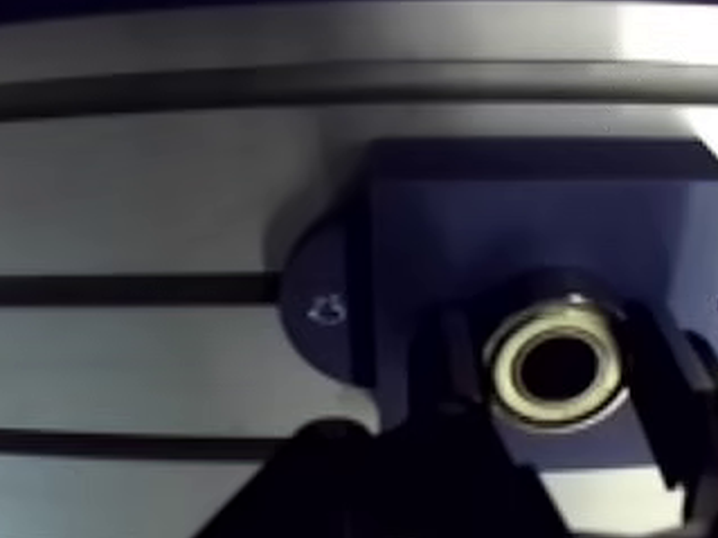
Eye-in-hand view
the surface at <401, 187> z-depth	167 mm
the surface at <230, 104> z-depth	186 mm
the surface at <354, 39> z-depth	177 mm
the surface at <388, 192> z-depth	169 mm
